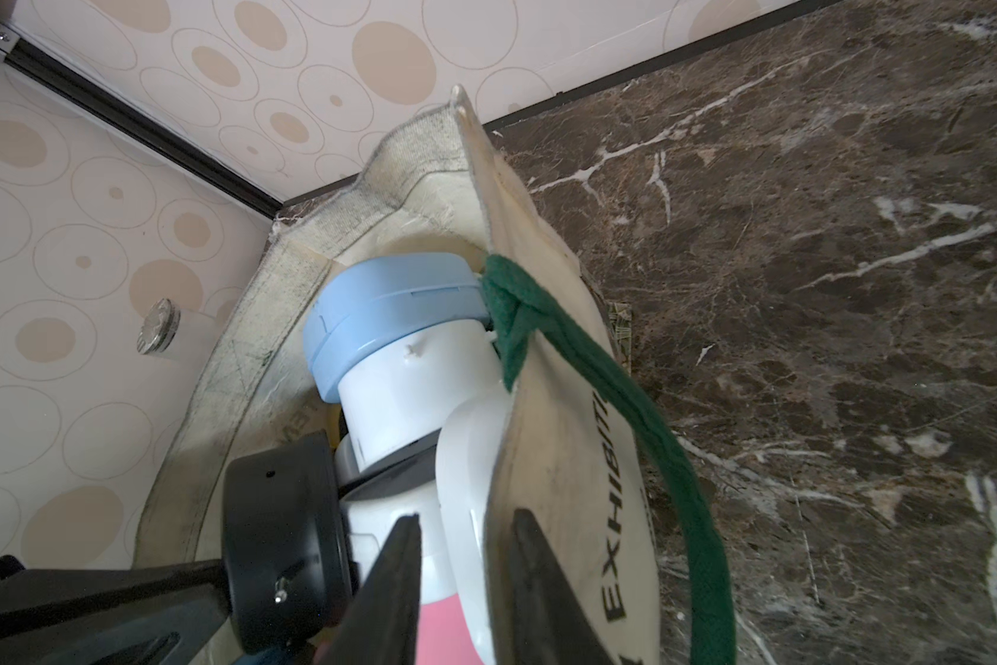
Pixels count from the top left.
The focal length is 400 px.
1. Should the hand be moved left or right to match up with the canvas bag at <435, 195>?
left
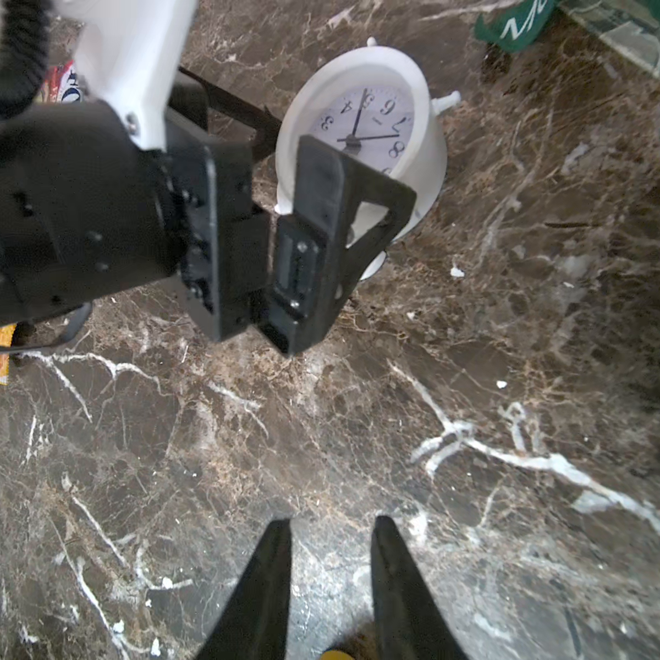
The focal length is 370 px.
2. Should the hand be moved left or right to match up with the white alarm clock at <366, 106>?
right
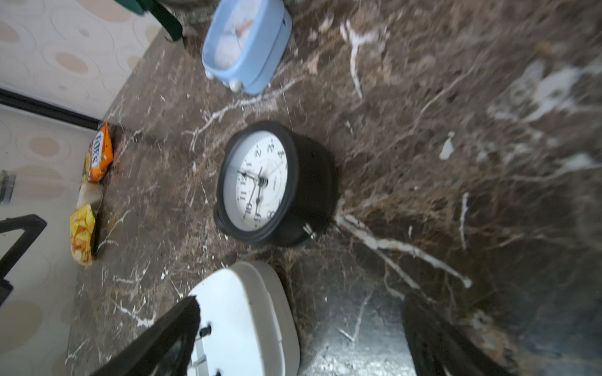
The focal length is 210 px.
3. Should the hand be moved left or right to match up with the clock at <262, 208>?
left
